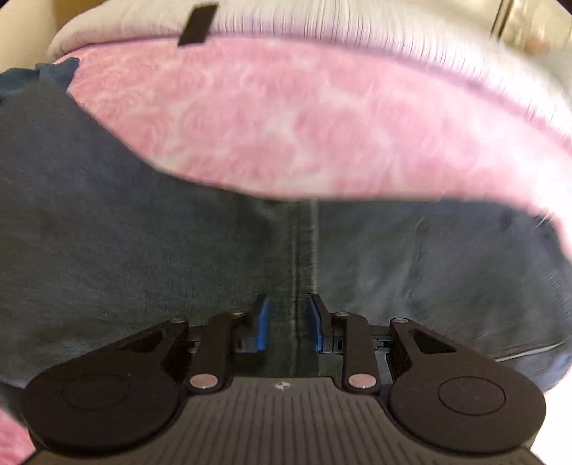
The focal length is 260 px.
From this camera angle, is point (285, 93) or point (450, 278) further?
point (285, 93)

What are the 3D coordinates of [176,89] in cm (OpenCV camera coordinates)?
(-17.8, -26.6, 36.8)

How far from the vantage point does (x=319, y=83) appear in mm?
399

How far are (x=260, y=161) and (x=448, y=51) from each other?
0.638 m

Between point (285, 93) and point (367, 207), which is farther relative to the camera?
point (285, 93)

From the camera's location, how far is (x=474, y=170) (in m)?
0.329

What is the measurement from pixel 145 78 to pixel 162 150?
10.85 inches

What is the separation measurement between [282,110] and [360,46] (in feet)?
1.262

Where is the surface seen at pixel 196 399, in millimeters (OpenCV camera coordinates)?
(-19, 33, 50)

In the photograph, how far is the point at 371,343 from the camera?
73 millimetres

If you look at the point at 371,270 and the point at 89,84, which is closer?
the point at 371,270

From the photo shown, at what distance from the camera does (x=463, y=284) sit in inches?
7.04

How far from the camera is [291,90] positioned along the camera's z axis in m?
0.375

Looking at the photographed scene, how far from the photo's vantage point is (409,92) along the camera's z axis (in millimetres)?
429

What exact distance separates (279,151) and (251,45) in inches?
16.49

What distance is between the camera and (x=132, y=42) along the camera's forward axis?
548 mm

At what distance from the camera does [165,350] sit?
0.217 feet

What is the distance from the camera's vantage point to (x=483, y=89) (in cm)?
49.4

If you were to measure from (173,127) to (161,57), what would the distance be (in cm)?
35.3

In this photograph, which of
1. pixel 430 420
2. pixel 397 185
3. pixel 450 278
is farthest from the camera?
pixel 397 185

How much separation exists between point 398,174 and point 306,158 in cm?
11.5

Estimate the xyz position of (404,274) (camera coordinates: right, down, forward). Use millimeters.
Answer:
(89, 20, 181)

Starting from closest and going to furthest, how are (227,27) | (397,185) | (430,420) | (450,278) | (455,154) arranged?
(430,420), (450,278), (397,185), (455,154), (227,27)
